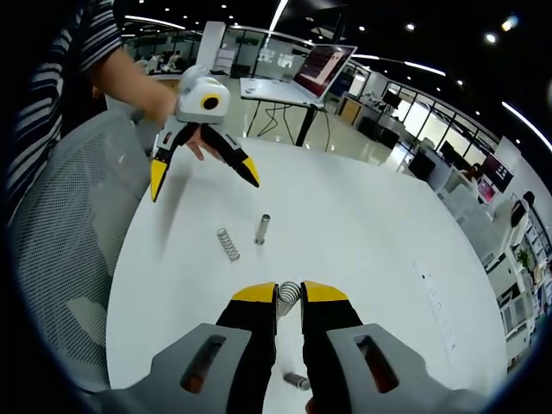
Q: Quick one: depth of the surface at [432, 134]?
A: 361.7 centimetres
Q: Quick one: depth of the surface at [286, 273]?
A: 25.5 centimetres
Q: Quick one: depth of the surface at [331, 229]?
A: 34.8 centimetres
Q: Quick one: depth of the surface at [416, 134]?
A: 407.1 centimetres
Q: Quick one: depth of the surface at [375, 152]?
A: 359.6 centimetres
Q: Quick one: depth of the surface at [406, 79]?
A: 371.7 centimetres
